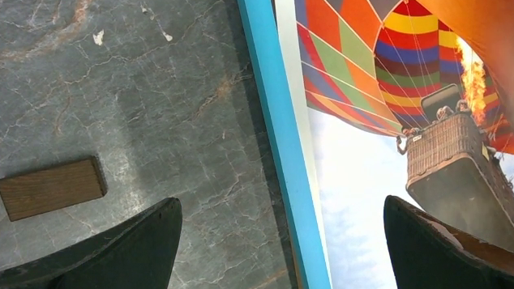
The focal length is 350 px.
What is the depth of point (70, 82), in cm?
24.8
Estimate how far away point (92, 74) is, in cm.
25.2
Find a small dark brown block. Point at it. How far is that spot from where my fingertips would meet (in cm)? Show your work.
Where the fingertips would meet: at (280, 204), depth ≈ 14.9 cm
Small dark brown block: at (37, 192), depth ≈ 23.7 cm
Forward = object depth − fingertip depth = 23.7 − 14.9 = 8.8 cm
Right of the fingertips ≈ -16.7 cm
Down from the fingertips ≈ 0.3 cm
Distance = √(forward² + right² + down²) = √(8.8² + (-16.7)² + 0.3²) = 18.9 cm
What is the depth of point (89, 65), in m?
0.25
